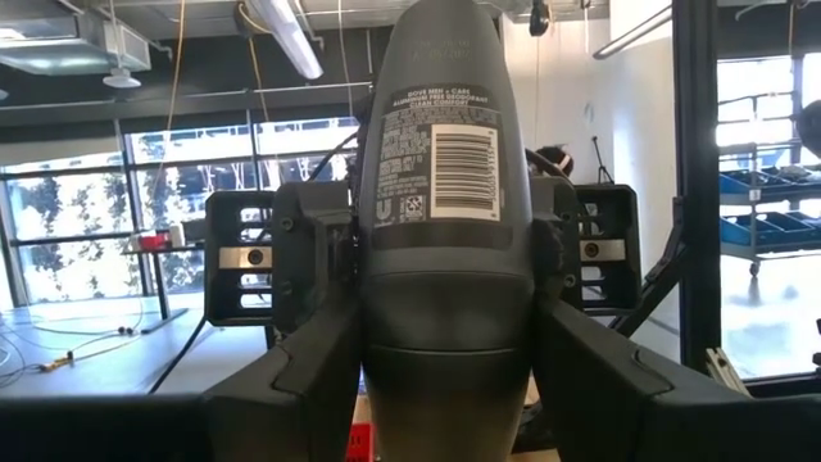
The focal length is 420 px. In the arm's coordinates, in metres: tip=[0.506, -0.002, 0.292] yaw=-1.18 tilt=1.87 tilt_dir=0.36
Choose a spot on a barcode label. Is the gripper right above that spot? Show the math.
Barcode label: at (466, 143)
Spot straight below the gripper: (451, 307)
Error right in the picture: about 0.006 m
Error up in the picture: about -0.012 m (measured in the arm's xy plane; from this camera angle, the point appears above the landing spot)
Picture right, in the arm's axes = (cos(yaw), sin(yaw)) = (cos(-1.18), sin(-1.18)) = (0.381, -0.925)
Picture up, in the arm's axes = (-sin(yaw), cos(yaw)) = (0.925, 0.381)
Move = error right * picture right + error up * picture up = 0.006 * (0.381, -0.925) + (-0.012) * (0.925, 0.381) = (-0.009, -0.010) m
New position = tip + move = (0.506, -0.002) + (-0.009, -0.010) = (0.497, -0.012) m
Length of the move = sqrt((-0.009)^2 + (-0.010)^2) = 0.013 m
Lined up (within 0.02 m)? 0.013 < 0.02, so yes
